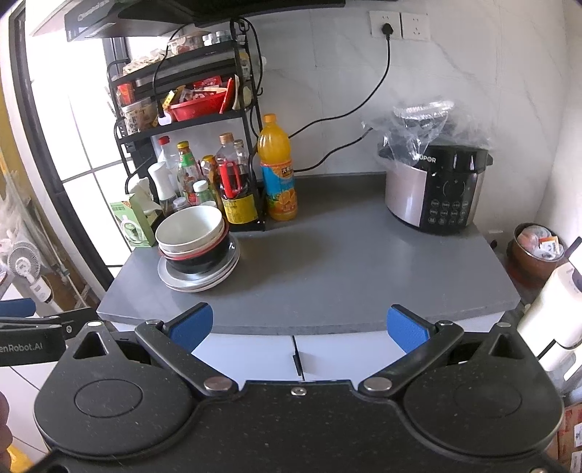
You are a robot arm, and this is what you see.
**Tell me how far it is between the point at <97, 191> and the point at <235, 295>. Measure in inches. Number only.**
34.6

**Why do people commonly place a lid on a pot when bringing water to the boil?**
A lid traps heat, so the water boils sooner.

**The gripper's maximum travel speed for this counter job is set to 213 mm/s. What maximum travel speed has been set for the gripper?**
213 mm/s

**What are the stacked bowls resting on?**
The stacked bowls are resting on a stack of plates.

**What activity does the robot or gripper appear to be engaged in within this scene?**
Possibly tidying a kitchen counter

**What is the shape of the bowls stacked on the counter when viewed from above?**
The bowls are round.

